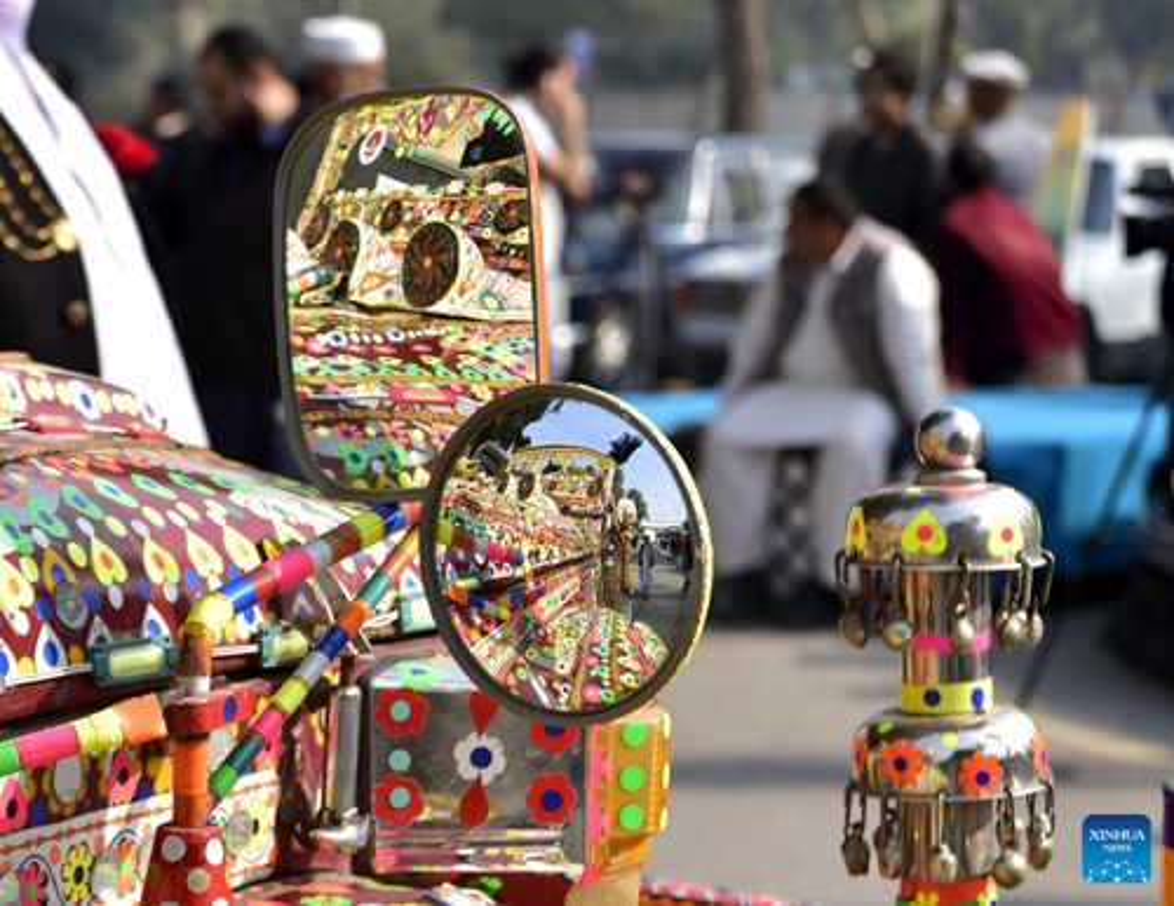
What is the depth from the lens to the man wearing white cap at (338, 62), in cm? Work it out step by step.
Edge pixels: (314, 16), (313, 111)
Actual size across the line of sight ≈ 31.6 cm
Size in the image = √((314 - 313)² + (111 - 16)²) = 95 px
Focal length ≈ 3950 px
Distance = focal length · actual size / size in the image = 3950 · 31.6 / 95 = 1313.9 cm
